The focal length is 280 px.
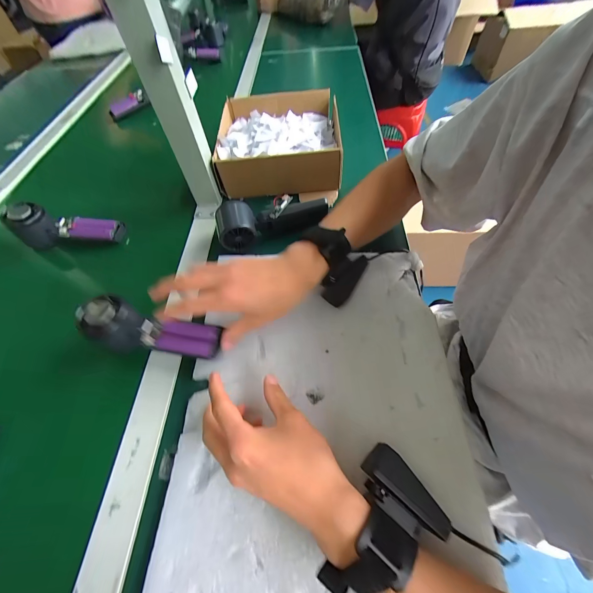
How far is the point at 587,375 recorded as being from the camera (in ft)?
0.59

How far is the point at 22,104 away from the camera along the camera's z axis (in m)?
1.01

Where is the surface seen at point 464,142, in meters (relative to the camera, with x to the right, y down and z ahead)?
(0.158, -0.145, 0.262)

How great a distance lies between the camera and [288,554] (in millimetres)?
227

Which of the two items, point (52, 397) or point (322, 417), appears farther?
point (52, 397)

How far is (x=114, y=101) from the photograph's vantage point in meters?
0.70

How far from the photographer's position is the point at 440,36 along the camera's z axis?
3.414 feet

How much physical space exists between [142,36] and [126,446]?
1.374 ft

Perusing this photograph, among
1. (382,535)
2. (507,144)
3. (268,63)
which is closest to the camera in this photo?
(382,535)

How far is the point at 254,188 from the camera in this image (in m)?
0.46

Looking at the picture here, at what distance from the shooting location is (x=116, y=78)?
0.62 metres

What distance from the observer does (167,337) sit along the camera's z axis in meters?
0.32

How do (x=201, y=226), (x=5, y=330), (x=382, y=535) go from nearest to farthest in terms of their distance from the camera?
1. (x=382, y=535)
2. (x=201, y=226)
3. (x=5, y=330)

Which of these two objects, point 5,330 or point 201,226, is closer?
point 201,226

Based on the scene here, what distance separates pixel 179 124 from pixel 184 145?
0.091 ft

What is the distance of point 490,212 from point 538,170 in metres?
0.06

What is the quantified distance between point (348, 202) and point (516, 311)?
0.715ft

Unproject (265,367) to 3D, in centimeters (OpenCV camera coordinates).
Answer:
(-3.6, 8.0, 31.6)

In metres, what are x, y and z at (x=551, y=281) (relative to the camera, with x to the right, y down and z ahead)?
(0.186, -0.011, 0.203)

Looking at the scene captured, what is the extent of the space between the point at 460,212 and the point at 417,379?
0.19m

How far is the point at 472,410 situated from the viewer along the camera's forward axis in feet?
1.12

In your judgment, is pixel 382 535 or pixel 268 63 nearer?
pixel 382 535

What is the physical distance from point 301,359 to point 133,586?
0.23 m
